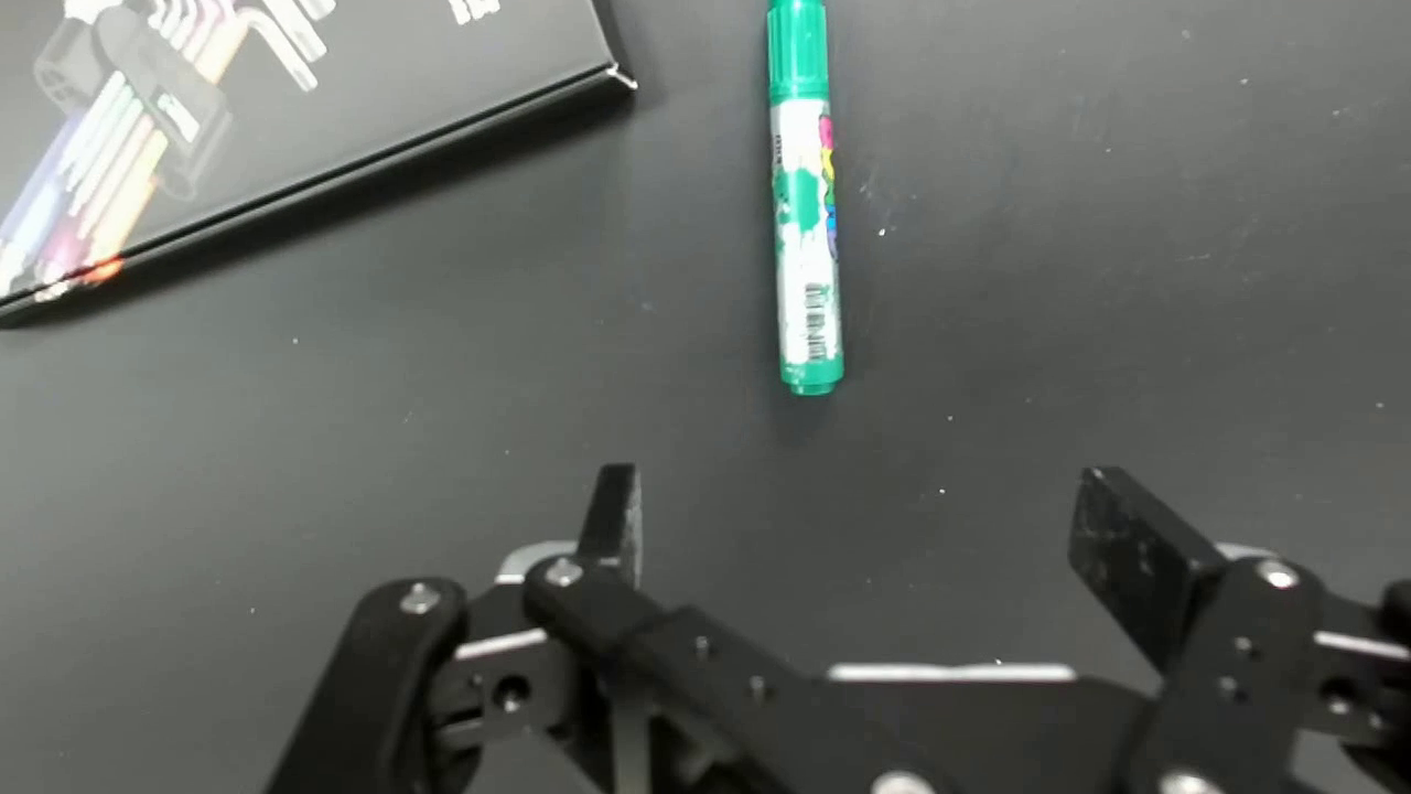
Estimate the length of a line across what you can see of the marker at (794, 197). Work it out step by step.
True size ~ 1.7 cm
Edges: (774, 199), (833, 196)
Apparent size = sqrt((833 - 774)**2 + (199 - 196)**2) = 59 px
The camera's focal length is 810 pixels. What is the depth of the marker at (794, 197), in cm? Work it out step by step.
Depth = focal length * true size / apparent size = 810 * 1.7 / 59 = 23.3 cm
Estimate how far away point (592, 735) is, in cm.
11.3
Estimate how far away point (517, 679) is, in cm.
11.4
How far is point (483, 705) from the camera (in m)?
0.113
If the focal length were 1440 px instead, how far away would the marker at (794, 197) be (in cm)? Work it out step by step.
Depth = focal length * true size / apparent size = 1440 * 1.7 / 59 = 41.5 cm
